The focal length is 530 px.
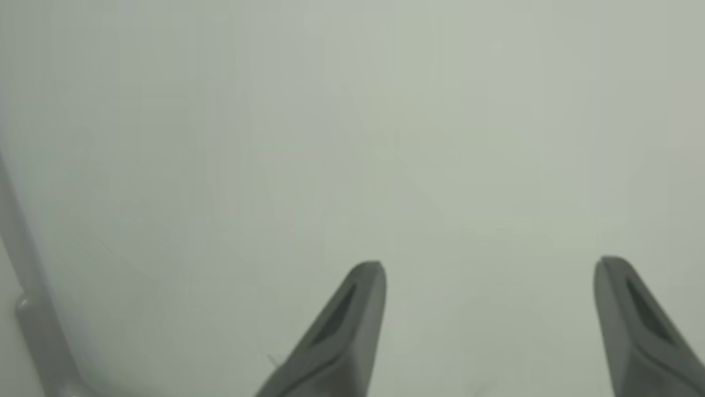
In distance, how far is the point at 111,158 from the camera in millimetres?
659

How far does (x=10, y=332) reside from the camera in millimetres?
752

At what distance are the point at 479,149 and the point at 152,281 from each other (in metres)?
0.459

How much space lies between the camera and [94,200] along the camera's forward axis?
696 millimetres

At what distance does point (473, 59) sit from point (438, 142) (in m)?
0.079

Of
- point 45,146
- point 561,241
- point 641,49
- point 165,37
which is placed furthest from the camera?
point 45,146

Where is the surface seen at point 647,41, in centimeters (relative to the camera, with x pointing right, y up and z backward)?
(22.0, 12.0, -37.5)

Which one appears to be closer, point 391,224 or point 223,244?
point 391,224

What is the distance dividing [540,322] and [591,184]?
153 millimetres

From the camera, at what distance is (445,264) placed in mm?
522

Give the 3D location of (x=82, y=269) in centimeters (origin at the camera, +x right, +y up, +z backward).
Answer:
(-34.3, -9.4, -75.4)

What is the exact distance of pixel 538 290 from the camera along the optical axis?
1.593 ft

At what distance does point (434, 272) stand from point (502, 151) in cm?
14.6

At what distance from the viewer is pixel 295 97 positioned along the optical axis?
20.81 inches

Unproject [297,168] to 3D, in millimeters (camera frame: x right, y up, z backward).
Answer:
(-52, 29, -557)

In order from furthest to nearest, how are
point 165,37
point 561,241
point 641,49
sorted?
point 165,37 → point 561,241 → point 641,49

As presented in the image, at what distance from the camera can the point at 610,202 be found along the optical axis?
42.7 centimetres

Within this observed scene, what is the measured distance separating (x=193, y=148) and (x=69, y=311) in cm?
36.2

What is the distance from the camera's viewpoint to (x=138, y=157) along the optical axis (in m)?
0.642

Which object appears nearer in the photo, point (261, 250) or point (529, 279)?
point (529, 279)

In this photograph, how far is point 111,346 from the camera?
2.605ft

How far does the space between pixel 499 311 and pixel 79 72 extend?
50.5 centimetres

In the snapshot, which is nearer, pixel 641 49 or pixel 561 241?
pixel 641 49
